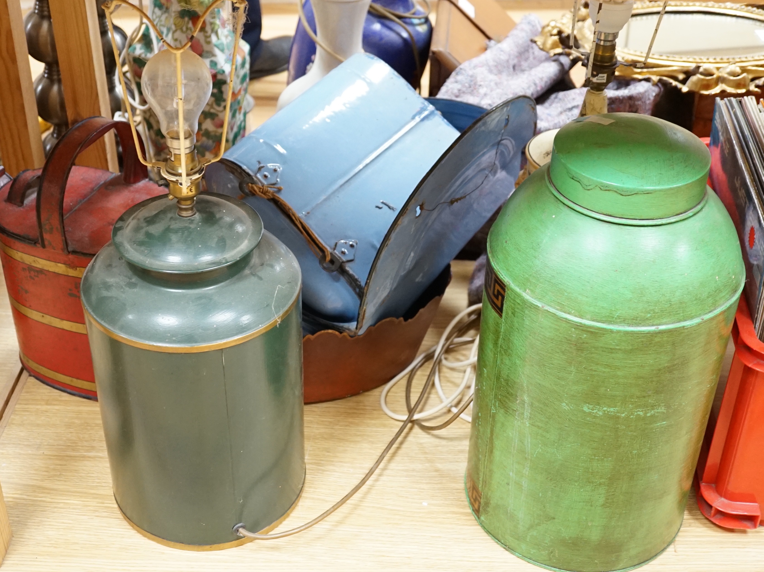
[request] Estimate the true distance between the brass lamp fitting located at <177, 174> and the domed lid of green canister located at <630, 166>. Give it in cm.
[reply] 46 cm
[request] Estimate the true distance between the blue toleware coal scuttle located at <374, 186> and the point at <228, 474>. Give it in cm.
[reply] 41 cm
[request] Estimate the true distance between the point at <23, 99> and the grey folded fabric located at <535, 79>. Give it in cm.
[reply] 77 cm
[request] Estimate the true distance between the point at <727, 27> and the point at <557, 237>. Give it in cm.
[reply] 99 cm
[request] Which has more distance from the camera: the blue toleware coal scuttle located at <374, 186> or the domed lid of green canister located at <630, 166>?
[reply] the blue toleware coal scuttle
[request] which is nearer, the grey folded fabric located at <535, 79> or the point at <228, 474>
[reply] the point at <228, 474>
